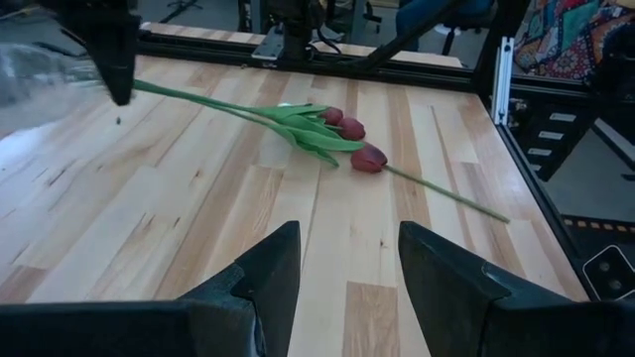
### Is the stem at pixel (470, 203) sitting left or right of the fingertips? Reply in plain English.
To grasp the stem at pixel (470, 203), the jaws have to slide right.

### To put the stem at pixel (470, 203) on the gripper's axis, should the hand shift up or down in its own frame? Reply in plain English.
For pointing at the stem at pixel (470, 203), the required vertical shift in the gripper's frame is down.

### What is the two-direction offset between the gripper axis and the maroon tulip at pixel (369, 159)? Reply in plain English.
To center the maroon tulip at pixel (369, 159) on the tool axis, the gripper moves 2.0 in right and 2.3 in down.

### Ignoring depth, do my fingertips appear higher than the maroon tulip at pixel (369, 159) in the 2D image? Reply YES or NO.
NO.

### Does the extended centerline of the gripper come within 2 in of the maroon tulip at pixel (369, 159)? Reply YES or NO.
NO

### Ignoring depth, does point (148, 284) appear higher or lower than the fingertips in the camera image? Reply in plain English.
Point (148, 284) is lower in the camera image.

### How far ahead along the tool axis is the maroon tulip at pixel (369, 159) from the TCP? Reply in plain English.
In the gripper's forward direction, the gap from the tips to the maroon tulip at pixel (369, 159) measures 12.0 in.

